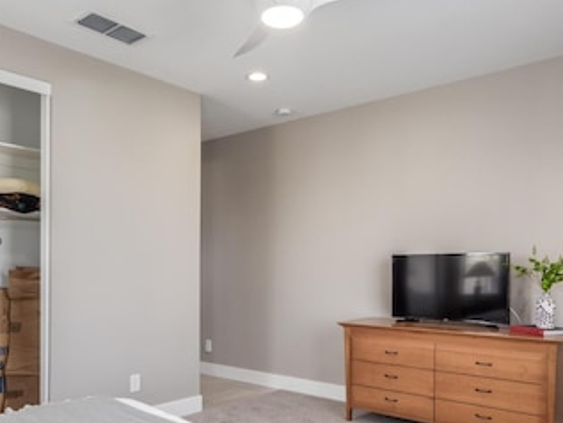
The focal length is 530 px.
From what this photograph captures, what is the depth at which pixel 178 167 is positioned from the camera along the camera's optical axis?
13.5 ft

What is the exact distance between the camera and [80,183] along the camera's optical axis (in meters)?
3.44

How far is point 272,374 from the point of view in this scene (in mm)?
5084

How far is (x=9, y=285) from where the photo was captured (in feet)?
10.9

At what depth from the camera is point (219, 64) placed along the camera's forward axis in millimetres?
3769

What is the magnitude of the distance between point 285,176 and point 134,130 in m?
1.78

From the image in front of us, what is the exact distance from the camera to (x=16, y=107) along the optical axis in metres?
3.63

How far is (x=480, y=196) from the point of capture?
13.2ft

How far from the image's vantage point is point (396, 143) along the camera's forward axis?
14.8 ft

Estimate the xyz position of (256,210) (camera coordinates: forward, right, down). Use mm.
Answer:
(5412, -265, 10)

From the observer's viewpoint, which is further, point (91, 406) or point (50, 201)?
point (50, 201)

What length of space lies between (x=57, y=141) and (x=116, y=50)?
27.9 inches

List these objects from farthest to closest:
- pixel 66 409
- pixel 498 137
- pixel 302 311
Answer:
pixel 302 311, pixel 498 137, pixel 66 409

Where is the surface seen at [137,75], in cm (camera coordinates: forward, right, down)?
(389, -104, -96)

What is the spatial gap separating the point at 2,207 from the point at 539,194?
357 cm

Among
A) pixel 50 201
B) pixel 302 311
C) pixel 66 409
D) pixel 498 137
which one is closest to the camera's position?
pixel 66 409

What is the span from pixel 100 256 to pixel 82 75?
1.20 m

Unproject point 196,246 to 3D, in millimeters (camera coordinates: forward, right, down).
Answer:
(4164, -685, 287)

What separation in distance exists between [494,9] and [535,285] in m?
1.81

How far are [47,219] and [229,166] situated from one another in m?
2.66

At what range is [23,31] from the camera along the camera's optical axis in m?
3.25

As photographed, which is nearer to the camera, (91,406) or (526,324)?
(91,406)

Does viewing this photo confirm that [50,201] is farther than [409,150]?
No
